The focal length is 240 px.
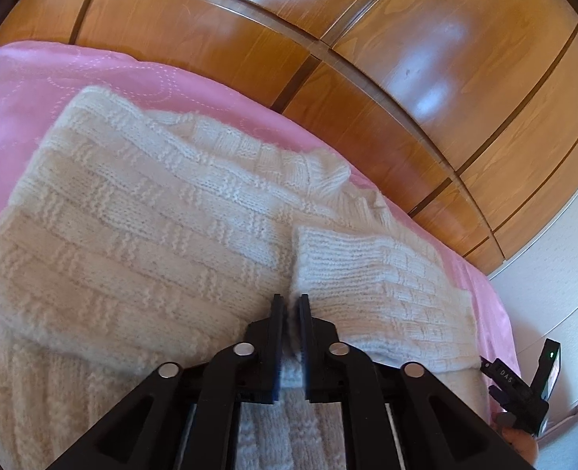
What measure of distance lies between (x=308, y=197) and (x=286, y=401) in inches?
5.38

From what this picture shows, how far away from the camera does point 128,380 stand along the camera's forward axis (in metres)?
0.06

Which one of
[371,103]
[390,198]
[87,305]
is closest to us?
[87,305]

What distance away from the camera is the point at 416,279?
188 mm

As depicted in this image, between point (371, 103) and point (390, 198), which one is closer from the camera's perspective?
point (371, 103)

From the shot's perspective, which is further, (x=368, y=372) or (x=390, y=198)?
(x=390, y=198)

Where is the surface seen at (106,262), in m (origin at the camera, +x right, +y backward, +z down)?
(-0.071, -0.074, 0.010)

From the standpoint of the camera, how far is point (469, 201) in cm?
48.6

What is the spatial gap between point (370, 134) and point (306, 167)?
0.751 ft

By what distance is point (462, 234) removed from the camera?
58.4 cm

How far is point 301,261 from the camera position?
13.0 centimetres

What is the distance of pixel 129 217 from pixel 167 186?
28 mm

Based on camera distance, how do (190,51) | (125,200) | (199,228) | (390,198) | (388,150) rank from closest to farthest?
(125,200) → (199,228) → (190,51) → (388,150) → (390,198)

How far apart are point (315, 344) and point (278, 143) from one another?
23.5 cm

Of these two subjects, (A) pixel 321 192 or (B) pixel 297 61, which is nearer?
(A) pixel 321 192

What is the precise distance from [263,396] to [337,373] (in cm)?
2.5

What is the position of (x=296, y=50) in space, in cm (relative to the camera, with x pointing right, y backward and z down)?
(0.9, -25.6, -24.7)

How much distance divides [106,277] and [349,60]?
0.36 metres

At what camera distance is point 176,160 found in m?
0.12

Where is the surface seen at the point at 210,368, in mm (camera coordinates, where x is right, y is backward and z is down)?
(-25, -65, 41)

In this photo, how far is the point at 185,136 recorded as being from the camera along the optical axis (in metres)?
0.14

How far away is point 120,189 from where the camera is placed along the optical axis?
0.295ft

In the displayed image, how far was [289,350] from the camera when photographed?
100 millimetres
